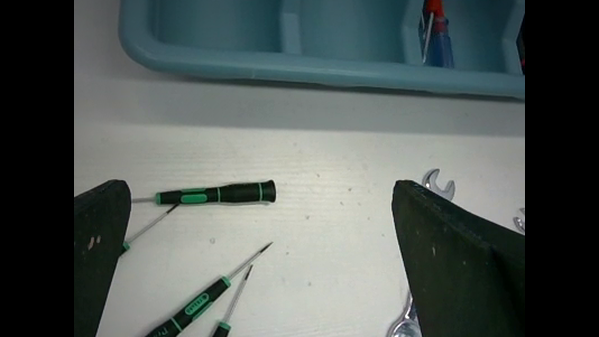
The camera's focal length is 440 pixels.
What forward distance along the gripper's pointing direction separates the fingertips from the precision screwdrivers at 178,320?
Approx. 2.0 cm.

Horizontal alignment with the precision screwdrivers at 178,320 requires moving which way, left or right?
Hmm, left.

